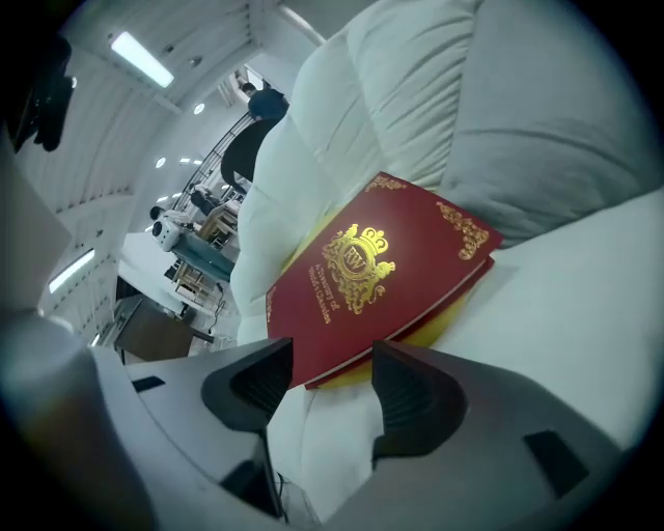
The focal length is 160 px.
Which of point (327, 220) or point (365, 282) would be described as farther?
point (327, 220)

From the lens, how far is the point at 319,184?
361 mm

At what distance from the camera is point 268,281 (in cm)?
38.7

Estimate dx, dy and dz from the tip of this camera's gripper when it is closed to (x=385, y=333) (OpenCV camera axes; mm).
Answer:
(52, 4, 10)

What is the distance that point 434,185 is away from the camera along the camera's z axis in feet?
0.67

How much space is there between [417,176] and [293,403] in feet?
1.28

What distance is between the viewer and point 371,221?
0.541ft

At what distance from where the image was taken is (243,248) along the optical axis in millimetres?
449

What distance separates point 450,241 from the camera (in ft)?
0.35

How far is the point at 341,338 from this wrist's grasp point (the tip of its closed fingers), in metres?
0.04

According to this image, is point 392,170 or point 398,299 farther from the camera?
point 392,170

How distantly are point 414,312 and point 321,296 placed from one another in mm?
99

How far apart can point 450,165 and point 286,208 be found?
0.39 m

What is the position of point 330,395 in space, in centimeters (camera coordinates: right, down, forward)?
(0.0, 16.2, 15.6)

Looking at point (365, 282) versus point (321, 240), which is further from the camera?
point (321, 240)

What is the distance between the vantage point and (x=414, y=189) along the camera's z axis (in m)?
0.14

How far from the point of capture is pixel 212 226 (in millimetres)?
1851

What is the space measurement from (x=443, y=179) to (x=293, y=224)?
0.36 meters

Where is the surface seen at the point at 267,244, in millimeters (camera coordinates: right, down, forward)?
(-172, -49, 408)

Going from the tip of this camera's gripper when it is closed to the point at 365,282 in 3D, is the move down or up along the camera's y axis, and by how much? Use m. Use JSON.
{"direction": "up", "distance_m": 0.034}

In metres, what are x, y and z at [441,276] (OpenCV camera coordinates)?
(0.085, 0.011, 0.104)

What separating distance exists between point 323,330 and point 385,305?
0.07m

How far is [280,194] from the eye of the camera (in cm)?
41.5

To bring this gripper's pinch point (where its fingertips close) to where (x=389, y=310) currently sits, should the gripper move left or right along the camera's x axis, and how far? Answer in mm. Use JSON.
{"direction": "right", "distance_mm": 56}

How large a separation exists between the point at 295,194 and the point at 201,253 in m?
2.13

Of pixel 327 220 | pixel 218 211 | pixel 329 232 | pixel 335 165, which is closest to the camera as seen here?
pixel 329 232

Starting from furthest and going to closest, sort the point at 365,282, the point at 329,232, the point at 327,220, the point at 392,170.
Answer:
the point at 327,220 > the point at 392,170 > the point at 329,232 > the point at 365,282
